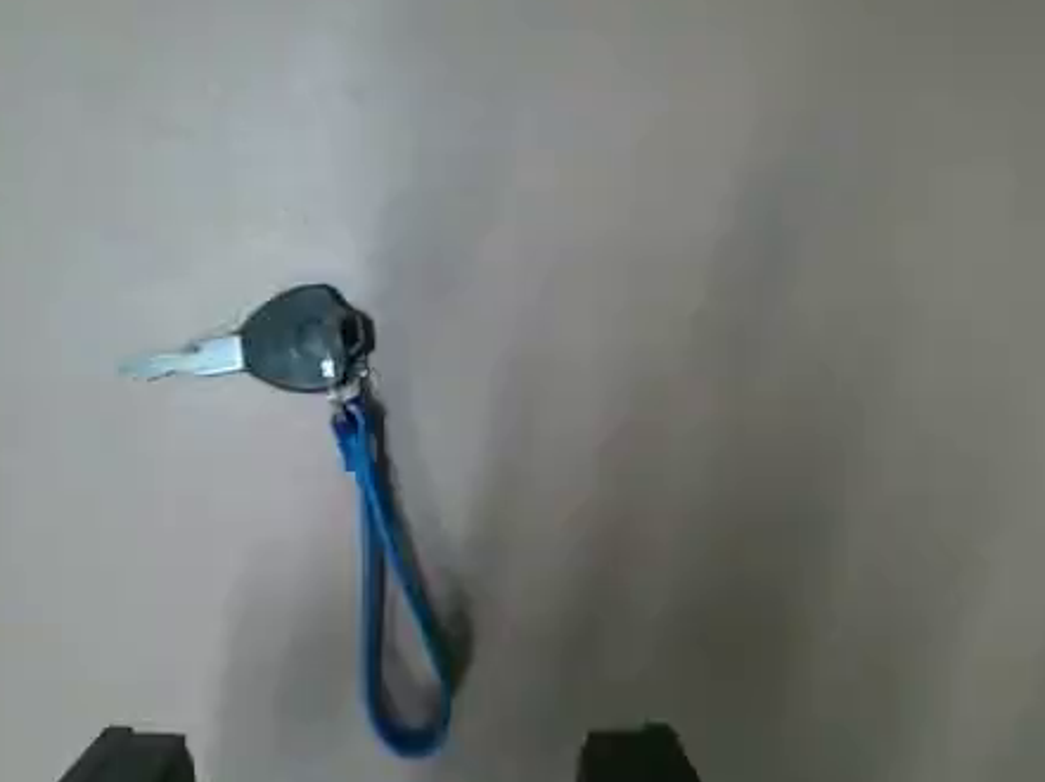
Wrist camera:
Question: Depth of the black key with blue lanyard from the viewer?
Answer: 22.7 cm

